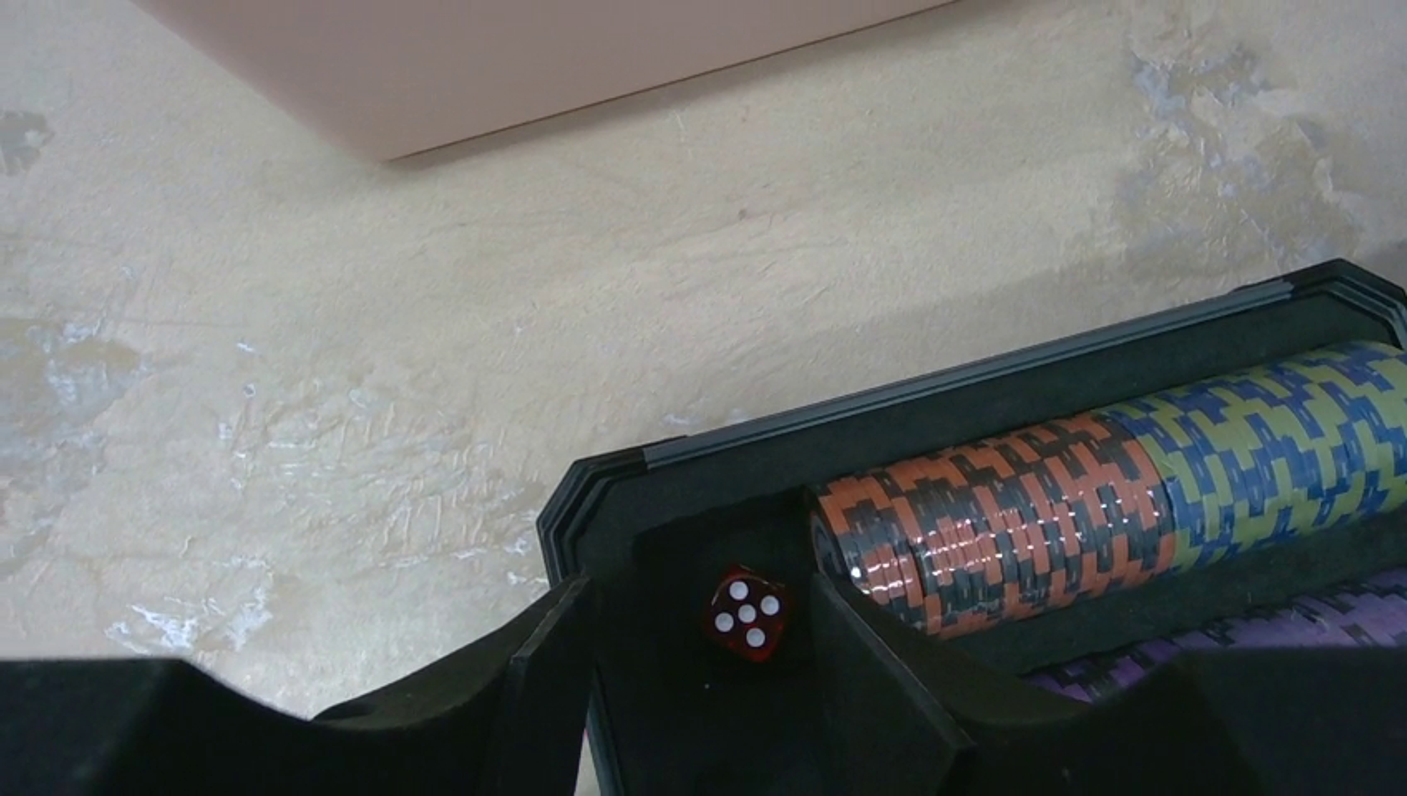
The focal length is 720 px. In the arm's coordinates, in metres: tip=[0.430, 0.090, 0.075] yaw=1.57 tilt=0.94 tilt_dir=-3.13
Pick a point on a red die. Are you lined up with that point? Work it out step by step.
Red die: pixel (749, 606)
Spot straight below the gripper: (707, 581)
Error right in the image ≈ 0.009 m
Error up in the image ≈ -0.005 m
Image right, in the arm's axes = (cos(yaw), sin(yaw)) = (cos(1.57), sin(1.57)) = (0.001, 1.000)
Image up, in the arm's axes = (-sin(yaw), cos(yaw)) = (-1.000, 0.001)
Move = error right × image right + error up × image up = 0.009 × (0.001, 1.000) + (-0.005) × (-1.000, 0.001) = (0.005, 0.009) m
Goal = tip + move = (0.430, 0.090) + (0.005, 0.009) = (0.435, 0.099) m
Length of the move = √(0.005² + 0.009²) = 0.010 m
Lined up (within 0.02 m)? 0.010 < 0.02, so yes
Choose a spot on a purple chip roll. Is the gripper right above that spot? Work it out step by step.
Purple chip roll: pixel (1351, 614)
Spot straight below the gripper: (707, 581)
Error right in the image ≈ 0.133 m
Error up in the image ≈ -0.008 m
Image right, in the arm's axes = (cos(yaw), sin(yaw)) = (cos(1.57), sin(1.57)) = (0.001, 1.000)
Image up, in the arm's axes = (-sin(yaw), cos(yaw)) = (-1.000, 0.001)
Move = error right × image right + error up × image up = 0.133 × (0.001, 1.000) + (-0.008) × (-1.000, 0.001) = (0.008, 0.133) m
Goal = tip + move = (0.430, 0.090) + (0.008, 0.133) = (0.438, 0.223) m
Length of the move = √(0.008² + 0.133²) = 0.133 m
Lined up (within 0.02 m)? 0.133 ≥ 0.02, so no
